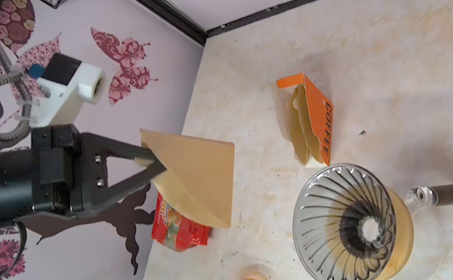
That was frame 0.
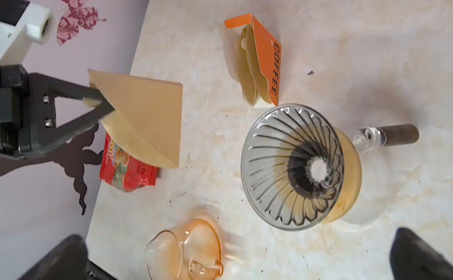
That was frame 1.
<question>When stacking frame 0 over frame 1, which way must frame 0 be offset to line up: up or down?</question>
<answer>Up.</answer>
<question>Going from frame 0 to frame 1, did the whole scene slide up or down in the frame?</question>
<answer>Up.</answer>
